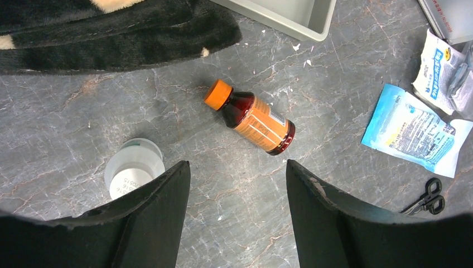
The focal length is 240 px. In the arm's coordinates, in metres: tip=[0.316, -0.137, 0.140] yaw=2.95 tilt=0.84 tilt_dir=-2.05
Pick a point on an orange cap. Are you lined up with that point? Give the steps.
Orange cap: at (219, 92)
Where the gripper would land, going straight down: (203, 141)
Gap right in the image ~ 0.010 m
Gap up in the image ~ 0.052 m
Image right, in the arm's axes = (cos(yaw), sin(yaw)) = (cos(2.95), sin(2.95)) = (-0.982, 0.190)
Image up, in the arm's axes = (-sin(yaw), cos(yaw)) = (-0.190, -0.982)
Move = gap right * image right + gap up * image up = 0.010 * (-0.982, 0.190) + 0.052 * (-0.190, -0.982) = (-0.020, -0.049) m
New position = tip + move = (0.316, -0.137) + (-0.020, -0.049) = (0.296, -0.186) m
Length of the move = sqrt((-0.020)**2 + (-0.049)**2) = 0.053 m
Lined up (within 0.02 m)? 0.053 >= 0.02, so no
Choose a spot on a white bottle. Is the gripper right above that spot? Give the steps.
White bottle: at (135, 166)
Where the gripper would land, going straight down: (203, 141)
Gap right in the image ~ -0.062 m
Gap up in the image ~ -0.005 m
Image right, in the arm's axes = (cos(yaw), sin(yaw)) = (cos(2.95), sin(2.95)) = (-0.982, 0.190)
Image up, in the arm's axes = (-sin(yaw), cos(yaw)) = (-0.190, -0.982)
Move = gap right * image right + gap up * image up = -0.062 * (-0.982, 0.190) + (-0.005) * (-0.190, -0.982) = (0.062, -0.007) m
New position = tip + move = (0.316, -0.137) + (0.062, -0.007) = (0.378, -0.144) m
Length of the move = sqrt(0.062**2 + (-0.007)**2) = 0.062 m
Lined up (within 0.02 m)? 0.062 >= 0.02, so no
